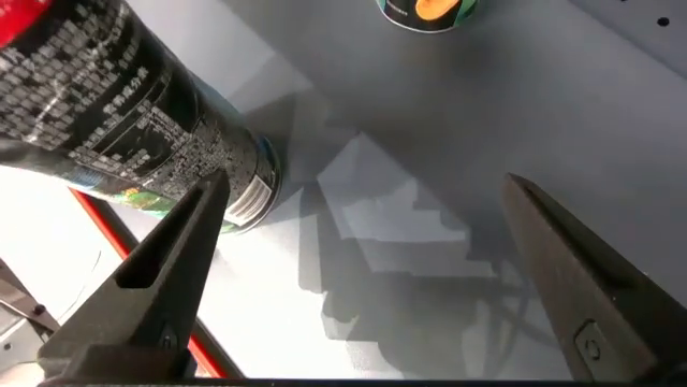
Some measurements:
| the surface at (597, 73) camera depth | 22.5cm |
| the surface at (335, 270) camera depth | 20.3cm |
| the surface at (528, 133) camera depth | 22.1cm |
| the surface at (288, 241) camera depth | 21.0cm |
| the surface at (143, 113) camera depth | 10.0cm |
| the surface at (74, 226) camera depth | 22.1cm |
